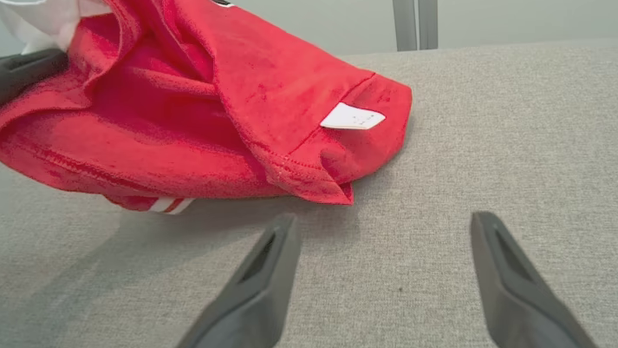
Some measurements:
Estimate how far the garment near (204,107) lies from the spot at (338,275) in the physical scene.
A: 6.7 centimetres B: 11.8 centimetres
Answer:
B
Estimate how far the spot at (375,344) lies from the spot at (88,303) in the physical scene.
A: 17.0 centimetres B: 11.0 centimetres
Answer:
A
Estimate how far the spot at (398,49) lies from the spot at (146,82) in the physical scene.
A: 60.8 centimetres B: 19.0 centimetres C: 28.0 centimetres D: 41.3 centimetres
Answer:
A
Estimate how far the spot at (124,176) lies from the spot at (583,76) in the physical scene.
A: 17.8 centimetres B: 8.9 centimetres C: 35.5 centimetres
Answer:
C
